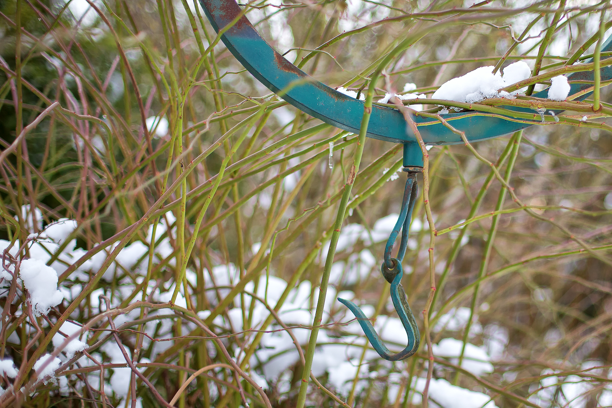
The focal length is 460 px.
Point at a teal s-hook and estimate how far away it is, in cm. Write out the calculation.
Position in the image: (396, 268)
Opposite edges: (385, 358), (411, 147)
Apparent size = sqrt((411 - 385)^2 + (358 - 147)^2) = 213 px
True size: about 21.3 cm
Distance from the camera = focal length * true size / apparent size = 460 * 21.3 / 213 = 46.0 cm
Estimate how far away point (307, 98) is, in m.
0.442
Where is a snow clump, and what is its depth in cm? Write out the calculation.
Position in the image: (483, 83)
Opposite edges: (431, 96), (531, 72)
Apparent size = sqrt((531 - 431)^2 + (96 - 72)^2) = 103 px
True size: about 10.6 cm
Distance from the camera = focal length * true size / apparent size = 460 * 10.6 / 103 = 47.3 cm
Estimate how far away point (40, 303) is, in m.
0.510
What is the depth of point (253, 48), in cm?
43.5
